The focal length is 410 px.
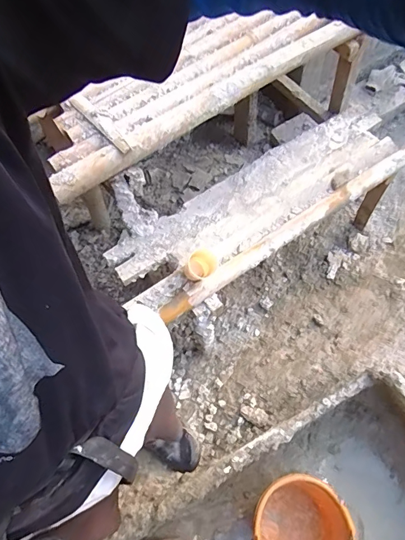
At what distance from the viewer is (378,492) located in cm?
125.0

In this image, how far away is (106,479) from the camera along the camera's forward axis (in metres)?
0.460

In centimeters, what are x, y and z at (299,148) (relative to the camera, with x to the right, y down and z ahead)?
(30.7, -38.7, 129.4)

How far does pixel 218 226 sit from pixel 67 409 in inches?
34.88

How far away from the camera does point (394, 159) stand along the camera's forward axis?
47.74 inches

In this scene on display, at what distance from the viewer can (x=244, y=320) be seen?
4.819ft

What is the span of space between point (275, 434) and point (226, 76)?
98.5cm

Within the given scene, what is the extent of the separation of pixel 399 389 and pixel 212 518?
2.192 feet

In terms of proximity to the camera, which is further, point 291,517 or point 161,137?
point 291,517

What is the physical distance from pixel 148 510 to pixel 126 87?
111.6 cm

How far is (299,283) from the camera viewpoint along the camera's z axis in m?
1.551

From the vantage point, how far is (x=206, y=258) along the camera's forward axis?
1.058 metres

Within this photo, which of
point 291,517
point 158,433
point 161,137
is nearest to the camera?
point 158,433

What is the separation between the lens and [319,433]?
51.54 inches

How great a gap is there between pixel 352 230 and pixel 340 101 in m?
0.509

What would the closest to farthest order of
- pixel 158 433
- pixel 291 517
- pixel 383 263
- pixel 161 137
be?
pixel 158 433, pixel 161 137, pixel 291 517, pixel 383 263

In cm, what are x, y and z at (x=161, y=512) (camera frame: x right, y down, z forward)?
(-10.9, 63.9, 108.3)

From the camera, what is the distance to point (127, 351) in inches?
17.07

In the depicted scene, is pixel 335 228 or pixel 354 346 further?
pixel 335 228

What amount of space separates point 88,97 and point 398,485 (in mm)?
1424

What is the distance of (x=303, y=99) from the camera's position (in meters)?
1.427

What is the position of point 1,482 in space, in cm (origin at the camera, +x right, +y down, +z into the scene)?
(-16.1, 17.0, 32.9)

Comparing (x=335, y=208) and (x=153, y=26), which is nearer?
(x=153, y=26)
